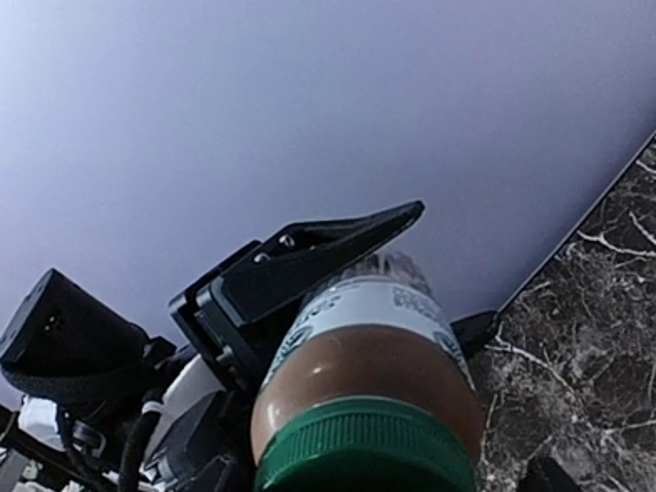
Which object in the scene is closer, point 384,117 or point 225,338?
point 225,338

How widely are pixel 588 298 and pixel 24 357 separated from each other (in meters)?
0.543

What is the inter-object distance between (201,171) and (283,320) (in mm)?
382

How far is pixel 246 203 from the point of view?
0.590 metres

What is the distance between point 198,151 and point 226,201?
6.0 centimetres

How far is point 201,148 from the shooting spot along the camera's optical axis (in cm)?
55.7

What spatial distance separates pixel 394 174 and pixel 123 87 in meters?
0.298

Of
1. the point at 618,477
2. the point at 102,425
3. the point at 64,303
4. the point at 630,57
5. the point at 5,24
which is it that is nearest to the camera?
the point at 64,303

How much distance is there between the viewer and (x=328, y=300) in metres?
0.157

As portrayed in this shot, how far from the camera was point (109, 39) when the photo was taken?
1.623 ft

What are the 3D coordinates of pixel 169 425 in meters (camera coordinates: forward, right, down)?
(0.186, -0.054, 0.062)

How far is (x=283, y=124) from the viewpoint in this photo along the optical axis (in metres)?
0.566

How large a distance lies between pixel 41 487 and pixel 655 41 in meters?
1.472

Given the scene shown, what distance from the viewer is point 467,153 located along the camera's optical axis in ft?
2.050

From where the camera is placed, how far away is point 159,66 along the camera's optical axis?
0.517 metres

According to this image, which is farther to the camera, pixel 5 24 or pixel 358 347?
pixel 5 24

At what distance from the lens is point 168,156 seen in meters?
0.552

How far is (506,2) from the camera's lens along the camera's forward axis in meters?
0.568

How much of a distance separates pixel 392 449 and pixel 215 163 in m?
0.512

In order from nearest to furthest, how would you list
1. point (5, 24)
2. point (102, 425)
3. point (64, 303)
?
1. point (64, 303)
2. point (102, 425)
3. point (5, 24)

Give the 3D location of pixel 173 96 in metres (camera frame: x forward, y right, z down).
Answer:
(0.531, -0.152, -0.143)

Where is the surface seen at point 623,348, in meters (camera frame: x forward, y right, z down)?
(0.507, 0.288, 0.107)

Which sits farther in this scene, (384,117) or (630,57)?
(630,57)
